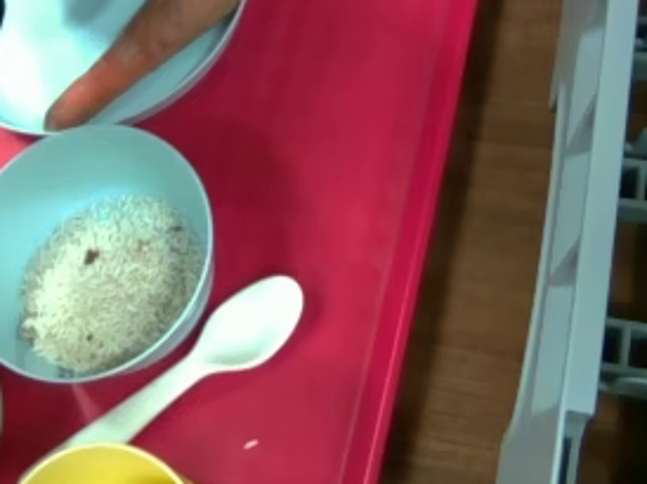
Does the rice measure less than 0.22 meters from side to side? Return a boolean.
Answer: true
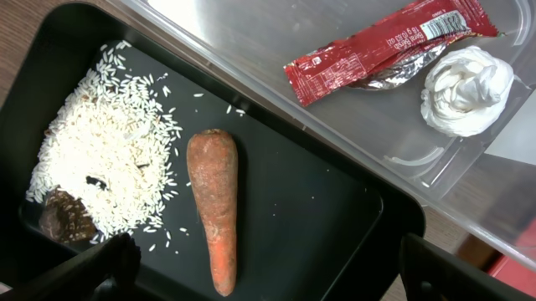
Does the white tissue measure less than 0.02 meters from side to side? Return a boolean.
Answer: false
